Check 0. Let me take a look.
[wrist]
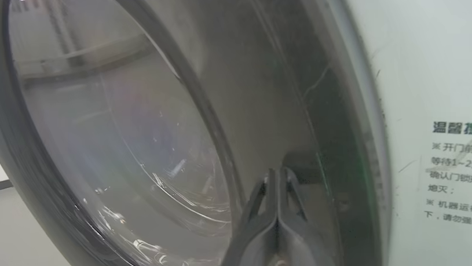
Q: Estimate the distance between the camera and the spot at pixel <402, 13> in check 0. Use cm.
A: Approximately 9.9 centimeters
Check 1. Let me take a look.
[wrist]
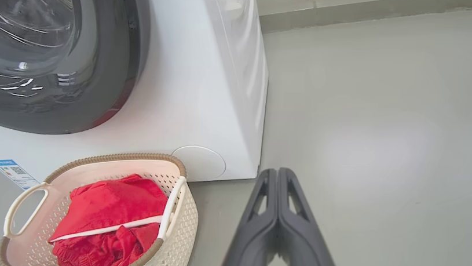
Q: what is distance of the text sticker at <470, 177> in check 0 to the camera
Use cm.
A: Approximately 10.4 centimeters
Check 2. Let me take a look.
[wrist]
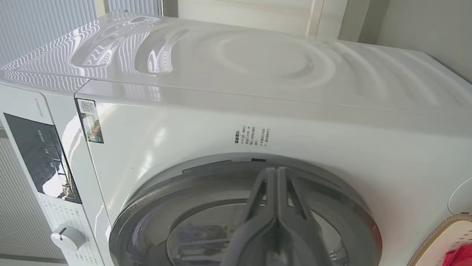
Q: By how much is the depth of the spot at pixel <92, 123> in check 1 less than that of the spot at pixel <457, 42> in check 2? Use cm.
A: 13.5 centimeters
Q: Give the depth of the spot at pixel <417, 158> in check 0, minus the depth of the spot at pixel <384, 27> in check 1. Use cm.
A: -87.3 centimeters
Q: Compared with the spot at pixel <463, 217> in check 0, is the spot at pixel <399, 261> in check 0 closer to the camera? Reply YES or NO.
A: NO
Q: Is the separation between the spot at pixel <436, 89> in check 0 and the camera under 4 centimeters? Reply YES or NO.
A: NO
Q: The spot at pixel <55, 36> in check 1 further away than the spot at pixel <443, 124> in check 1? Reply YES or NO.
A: NO
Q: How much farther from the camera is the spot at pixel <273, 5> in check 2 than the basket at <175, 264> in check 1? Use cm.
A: 70.6 centimeters
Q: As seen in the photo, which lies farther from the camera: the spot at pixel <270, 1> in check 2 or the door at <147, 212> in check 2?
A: The spot at pixel <270, 1> in check 2
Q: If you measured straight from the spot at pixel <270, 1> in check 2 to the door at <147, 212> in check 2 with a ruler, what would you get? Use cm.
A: Approximately 101.6 centimeters
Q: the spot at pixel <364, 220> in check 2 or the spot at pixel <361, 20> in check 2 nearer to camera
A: The spot at pixel <364, 220> in check 2
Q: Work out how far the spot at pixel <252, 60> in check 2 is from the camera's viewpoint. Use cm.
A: Approximately 50.8 centimeters
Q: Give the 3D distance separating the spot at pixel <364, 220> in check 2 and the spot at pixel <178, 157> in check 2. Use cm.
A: Approximately 30.3 centimeters
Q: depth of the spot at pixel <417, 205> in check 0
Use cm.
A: Approximately 12.2 centimeters
